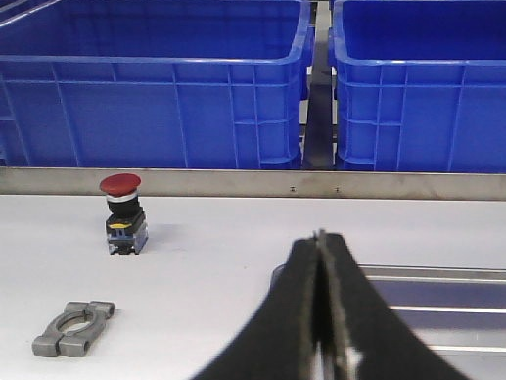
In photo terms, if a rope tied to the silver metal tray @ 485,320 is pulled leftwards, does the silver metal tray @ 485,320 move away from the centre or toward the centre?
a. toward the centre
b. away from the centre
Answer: a. toward the centre
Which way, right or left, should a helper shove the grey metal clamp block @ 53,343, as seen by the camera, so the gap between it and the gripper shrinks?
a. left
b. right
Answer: b. right
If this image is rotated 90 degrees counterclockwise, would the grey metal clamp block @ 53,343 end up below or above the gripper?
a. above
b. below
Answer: b. below
